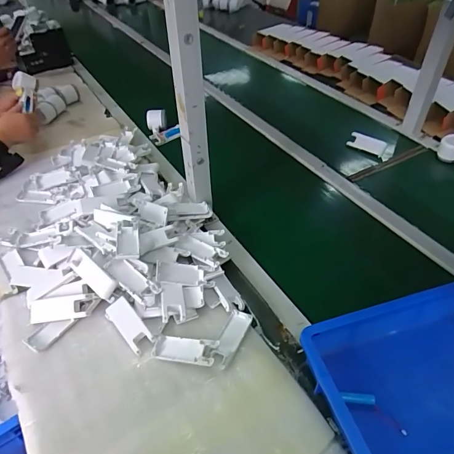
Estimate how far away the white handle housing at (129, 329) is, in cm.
60.6
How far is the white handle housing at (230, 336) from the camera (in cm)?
59.3
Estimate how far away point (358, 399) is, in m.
0.513
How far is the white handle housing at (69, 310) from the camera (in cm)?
62.7
